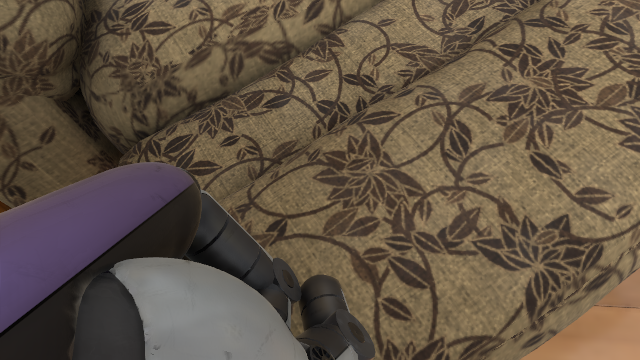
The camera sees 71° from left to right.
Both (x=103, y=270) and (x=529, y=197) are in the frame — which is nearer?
(x=103, y=270)

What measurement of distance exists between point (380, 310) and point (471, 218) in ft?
0.31

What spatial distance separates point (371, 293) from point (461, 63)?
0.23 m

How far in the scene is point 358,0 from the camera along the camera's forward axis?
0.50 metres

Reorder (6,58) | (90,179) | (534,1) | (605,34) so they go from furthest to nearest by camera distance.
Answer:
1. (534,1)
2. (6,58)
3. (605,34)
4. (90,179)

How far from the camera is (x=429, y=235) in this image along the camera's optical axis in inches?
12.87

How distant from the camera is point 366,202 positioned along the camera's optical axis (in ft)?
1.13

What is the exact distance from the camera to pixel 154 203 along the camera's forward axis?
0.532ft

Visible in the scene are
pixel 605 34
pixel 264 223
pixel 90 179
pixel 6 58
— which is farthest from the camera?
pixel 6 58

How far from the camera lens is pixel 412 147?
1.183ft

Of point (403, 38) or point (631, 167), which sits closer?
point (631, 167)

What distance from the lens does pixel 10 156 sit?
19.02 inches

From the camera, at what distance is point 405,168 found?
13.91 inches

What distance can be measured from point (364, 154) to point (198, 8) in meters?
0.25

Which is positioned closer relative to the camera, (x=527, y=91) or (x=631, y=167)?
(x=631, y=167)

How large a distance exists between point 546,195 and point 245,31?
1.085 ft

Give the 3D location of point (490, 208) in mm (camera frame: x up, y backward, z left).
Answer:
(-21, -328, -124)

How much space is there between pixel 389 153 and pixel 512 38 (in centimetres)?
16.4

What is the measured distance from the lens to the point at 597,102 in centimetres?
35.3

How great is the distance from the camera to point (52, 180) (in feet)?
1.73

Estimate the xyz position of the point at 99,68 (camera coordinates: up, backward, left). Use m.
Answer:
(0.114, -0.461, 0.226)

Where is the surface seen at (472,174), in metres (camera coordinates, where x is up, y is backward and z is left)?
(0.004, -0.341, -0.116)

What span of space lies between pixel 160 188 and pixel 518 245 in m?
0.25
